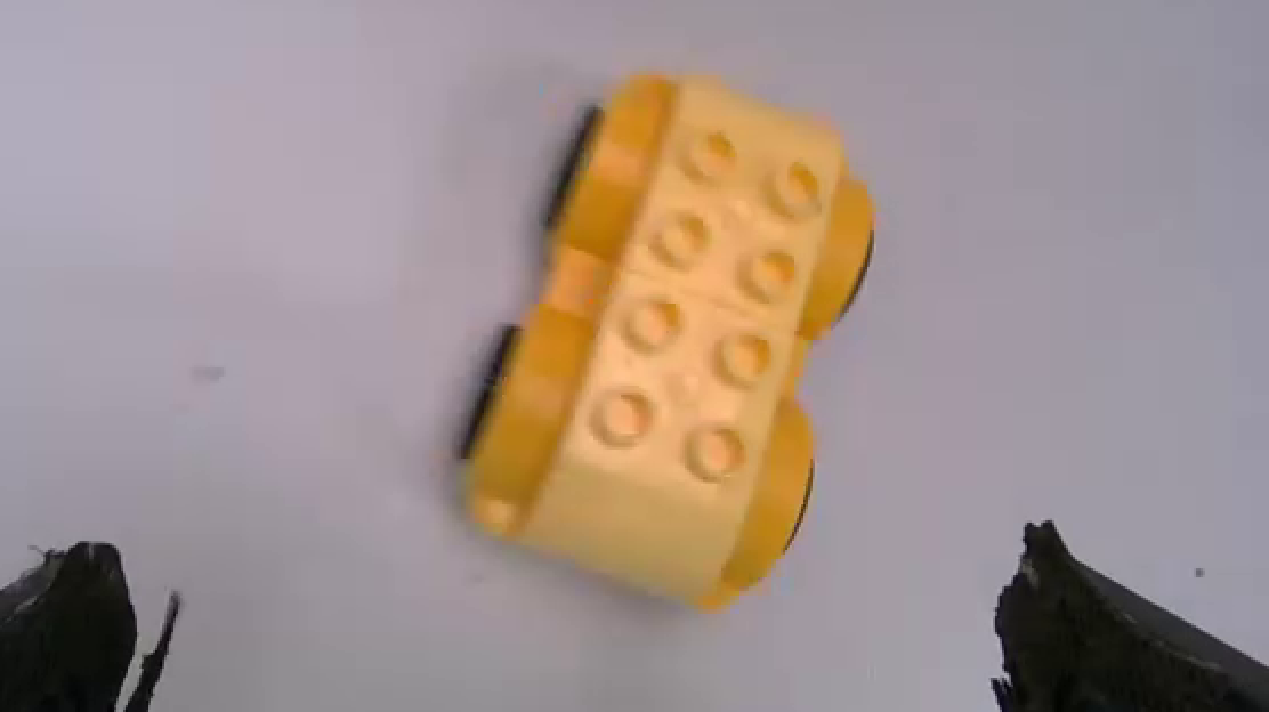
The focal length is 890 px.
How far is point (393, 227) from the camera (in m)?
0.178
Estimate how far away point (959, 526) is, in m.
0.183
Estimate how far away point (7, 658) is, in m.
0.075
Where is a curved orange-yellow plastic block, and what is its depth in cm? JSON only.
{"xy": [642, 450], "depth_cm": 13.5}
